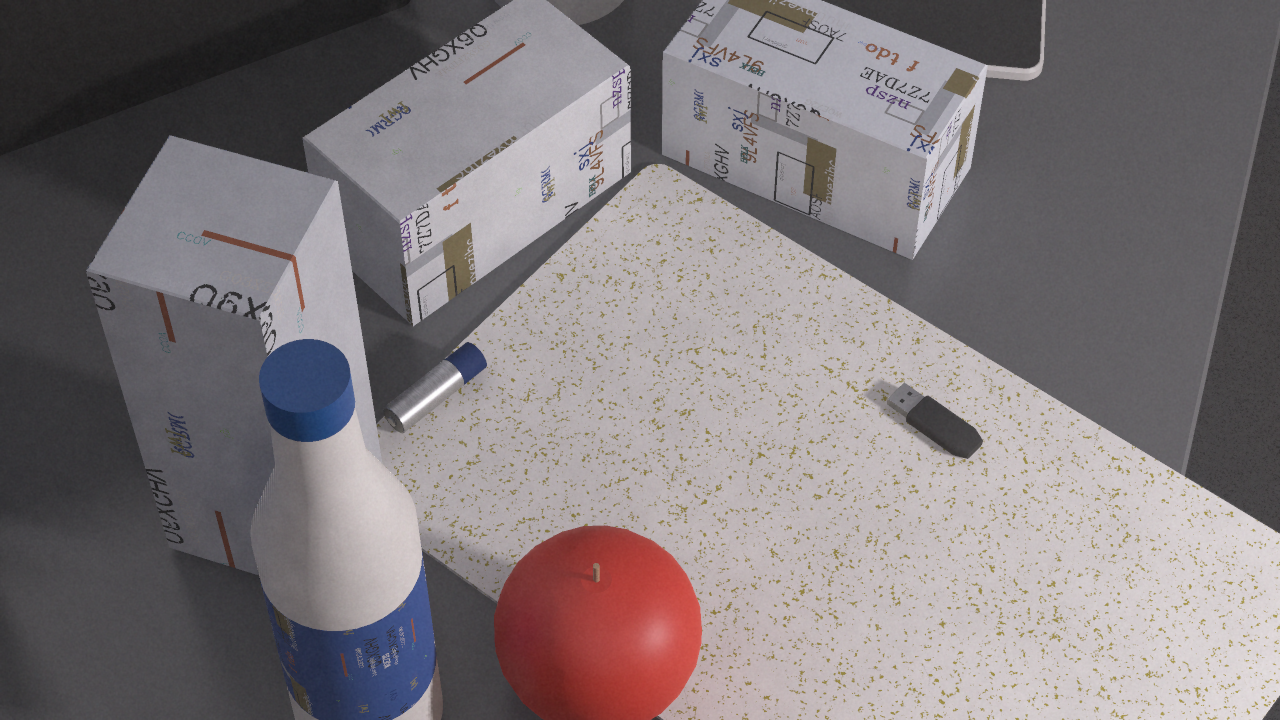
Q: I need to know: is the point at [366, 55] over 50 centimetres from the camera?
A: Yes.
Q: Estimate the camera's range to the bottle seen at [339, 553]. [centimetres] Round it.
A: 84
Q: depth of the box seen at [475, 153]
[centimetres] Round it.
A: 105
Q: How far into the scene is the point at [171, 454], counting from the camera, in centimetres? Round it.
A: 95
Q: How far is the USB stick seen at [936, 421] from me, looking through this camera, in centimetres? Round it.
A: 105
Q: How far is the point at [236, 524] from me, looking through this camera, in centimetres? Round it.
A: 98
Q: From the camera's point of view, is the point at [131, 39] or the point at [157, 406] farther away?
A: point at [131, 39]
